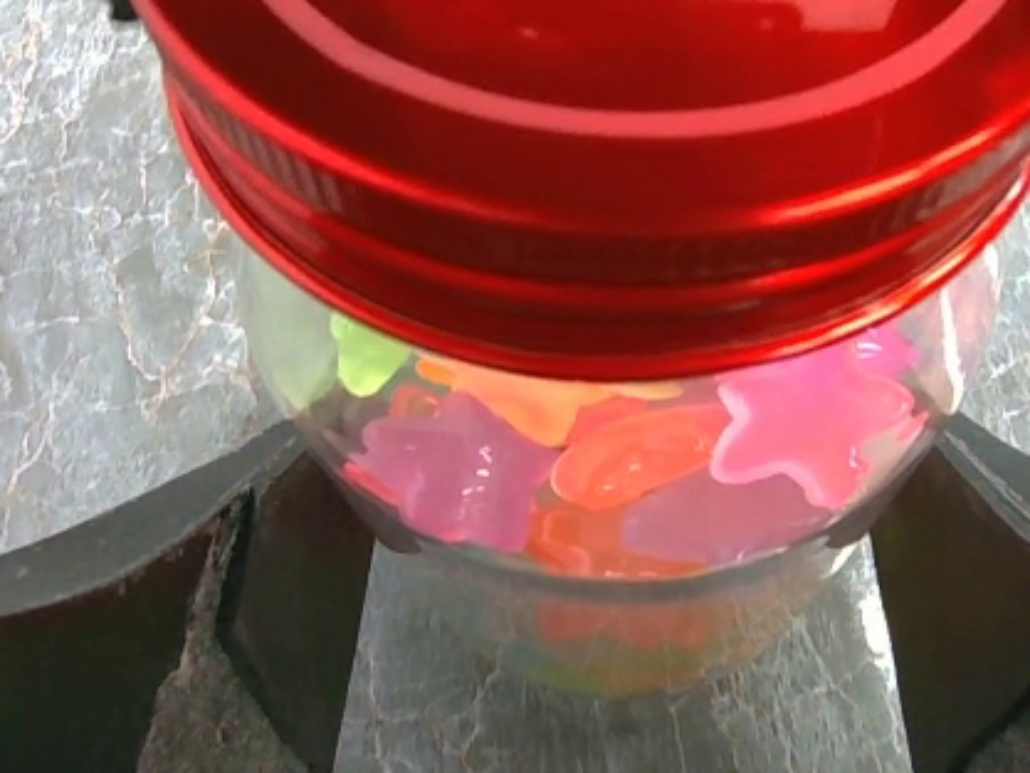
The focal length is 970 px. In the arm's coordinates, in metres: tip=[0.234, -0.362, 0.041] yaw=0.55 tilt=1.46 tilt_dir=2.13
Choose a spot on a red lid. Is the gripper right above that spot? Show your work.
Red lid: pixel (616, 28)
Spot straight below the gripper: (628, 393)
Gap right in the image ≈ 0.009 m
Gap up in the image ≈ -0.028 m (measured parallel to the ground, though from here the point appears above the landing spot)
Image right, in the arm's axes = (cos(yaw), sin(yaw)) = (cos(0.55), sin(0.55)) = (0.853, 0.523)
Image up, in the arm's axes = (-sin(yaw), cos(yaw)) = (-0.523, 0.853)
Move = gap right * image right + gap up * image up = 0.009 * (0.853, 0.523) + (-0.028) * (-0.523, 0.853) = (0.022, -0.019) m
Goal = tip + move = (0.234, -0.362) + (0.022, -0.019) = (0.256, -0.381) m
Length of the move = sqrt(0.022^2 + (-0.019)^2) = 0.029 m
Lined up (within 0.02 m)? 0.029 >= 0.02, so no
